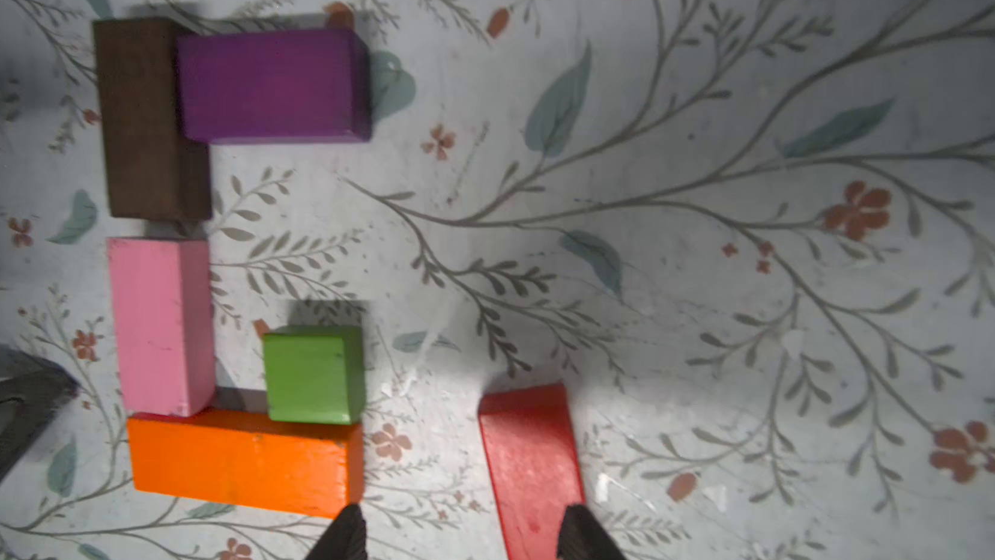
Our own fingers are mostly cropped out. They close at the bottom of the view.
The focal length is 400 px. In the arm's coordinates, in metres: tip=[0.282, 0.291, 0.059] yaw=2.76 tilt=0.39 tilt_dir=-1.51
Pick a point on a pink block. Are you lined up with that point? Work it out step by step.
Pink block: pixel (160, 271)
Where the gripper would land: (489, 453)
Gap right in the image: about -0.116 m
Gap up in the image: about 0.052 m
Image right, in the arm's axes = (cos(yaw), sin(yaw)) = (cos(2.76), sin(2.76)) = (-0.928, 0.372)
Image up, in the arm's axes = (-sin(yaw), cos(yaw)) = (-0.372, -0.928)
Move = gap right * image right + gap up * image up = -0.116 * (-0.928, 0.372) + 0.052 * (-0.372, -0.928) = (0.088, -0.091) m
Goal = tip + move = (0.282, 0.291) + (0.088, -0.091) = (0.370, 0.200) m
Distance to move = sqrt(0.088^2 + (-0.091)^2) = 0.127 m
Lined up (within 0.02 m)? 0.127 >= 0.02, so no
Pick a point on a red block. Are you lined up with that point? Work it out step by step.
Red block: pixel (524, 419)
Where the gripper would land: (489, 453)
Gap right in the image: about 0.012 m
Gap up in the image: about 0.011 m
Image right, in the arm's axes = (cos(yaw), sin(yaw)) = (cos(2.76), sin(2.76)) = (-0.928, 0.372)
Image up, in the arm's axes = (-sin(yaw), cos(yaw)) = (-0.372, -0.928)
Move = gap right * image right + gap up * image up = 0.012 * (-0.928, 0.372) + 0.011 * (-0.372, -0.928) = (-0.015, -0.006) m
Goal = tip + move = (0.282, 0.291) + (-0.015, -0.006) = (0.267, 0.285) m
Distance to move = sqrt((-0.015)^2 + (-0.006)^2) = 0.016 m
Lined up (within 0.02 m)? 0.016 < 0.02, so yes
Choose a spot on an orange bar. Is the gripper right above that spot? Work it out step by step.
Orange bar: pixel (228, 457)
Where the gripper would land: (489, 453)
Gap right in the image: about -0.097 m
Gap up in the image: about -0.012 m
Image right, in the arm's axes = (cos(yaw), sin(yaw)) = (cos(2.76), sin(2.76)) = (-0.928, 0.372)
Image up, in the arm's axes = (-sin(yaw), cos(yaw)) = (-0.372, -0.928)
Move = gap right * image right + gap up * image up = -0.097 * (-0.928, 0.372) + (-0.012) * (-0.372, -0.928) = (0.094, -0.025) m
Goal = tip + move = (0.282, 0.291) + (0.094, -0.025) = (0.376, 0.266) m
Distance to move = sqrt(0.094^2 + (-0.025)^2) = 0.097 m
Lined up (within 0.02 m)? 0.097 >= 0.02, so no
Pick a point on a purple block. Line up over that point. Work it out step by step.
Purple block: pixel (280, 86)
Where the gripper would land: (489, 453)
Gap right in the image: about -0.065 m
Gap up in the image: about 0.106 m
Image right, in the arm's axes = (cos(yaw), sin(yaw)) = (cos(2.76), sin(2.76)) = (-0.928, 0.372)
Image up, in the arm's axes = (-sin(yaw), cos(yaw)) = (-0.372, -0.928)
Move = gap right * image right + gap up * image up = -0.065 * (-0.928, 0.372) + 0.106 * (-0.372, -0.928) = (0.021, -0.123) m
Goal = tip + move = (0.282, 0.291) + (0.021, -0.123) = (0.303, 0.168) m
Distance to move = sqrt(0.021^2 + (-0.123)^2) = 0.125 m
Lined up already (within 0.02 m)? 0.125 >= 0.02, so no
